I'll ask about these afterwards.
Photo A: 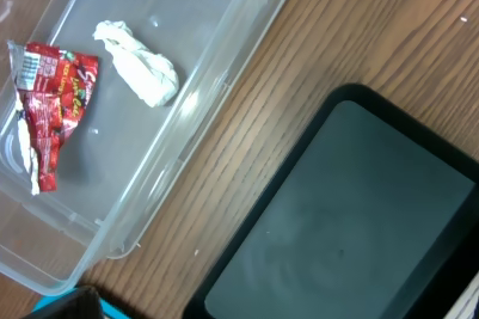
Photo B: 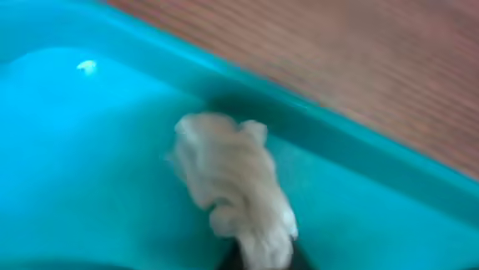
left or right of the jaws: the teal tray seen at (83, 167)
Left.

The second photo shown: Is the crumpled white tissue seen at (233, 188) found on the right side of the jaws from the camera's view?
No.

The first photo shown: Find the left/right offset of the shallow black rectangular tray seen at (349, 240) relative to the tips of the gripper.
Right by 58 mm.

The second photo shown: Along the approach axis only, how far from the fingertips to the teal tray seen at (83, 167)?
~26 mm.

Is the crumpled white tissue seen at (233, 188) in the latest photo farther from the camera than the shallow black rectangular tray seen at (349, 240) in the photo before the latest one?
No.

